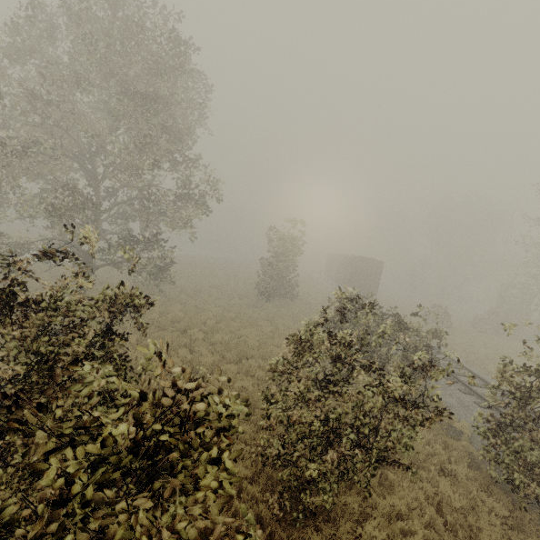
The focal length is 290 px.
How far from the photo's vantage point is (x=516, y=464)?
575 cm

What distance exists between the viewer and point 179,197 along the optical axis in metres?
15.8

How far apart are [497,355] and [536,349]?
8.79 meters

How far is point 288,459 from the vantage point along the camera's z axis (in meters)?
5.41

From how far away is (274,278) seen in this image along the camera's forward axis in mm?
23747

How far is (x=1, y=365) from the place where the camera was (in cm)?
847

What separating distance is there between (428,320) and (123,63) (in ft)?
102

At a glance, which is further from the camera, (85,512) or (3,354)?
(3,354)

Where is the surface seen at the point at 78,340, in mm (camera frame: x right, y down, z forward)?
(-2648, 983, 4097)

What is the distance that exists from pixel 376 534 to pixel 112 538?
476cm

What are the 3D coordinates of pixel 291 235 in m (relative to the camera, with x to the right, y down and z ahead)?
(1.88, -2.99, 25.12)

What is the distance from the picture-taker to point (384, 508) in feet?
19.4

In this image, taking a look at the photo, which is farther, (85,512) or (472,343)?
(472,343)

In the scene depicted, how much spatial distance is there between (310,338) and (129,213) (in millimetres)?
15539

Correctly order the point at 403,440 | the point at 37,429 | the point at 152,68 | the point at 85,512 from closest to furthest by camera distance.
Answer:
the point at 85,512 → the point at 37,429 → the point at 403,440 → the point at 152,68

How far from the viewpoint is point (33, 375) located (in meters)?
4.02

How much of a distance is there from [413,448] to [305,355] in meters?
2.36

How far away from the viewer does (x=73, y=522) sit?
2216 millimetres

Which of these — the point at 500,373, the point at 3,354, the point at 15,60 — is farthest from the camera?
the point at 15,60

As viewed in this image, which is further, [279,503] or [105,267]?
[105,267]

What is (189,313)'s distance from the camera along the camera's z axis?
16.4 metres
